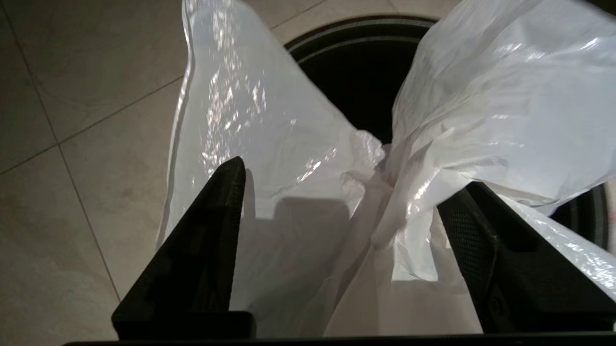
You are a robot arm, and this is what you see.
- Work out how far the point at (107, 328) is from the camera's viewpoint. [inches]
- 18.2 inches
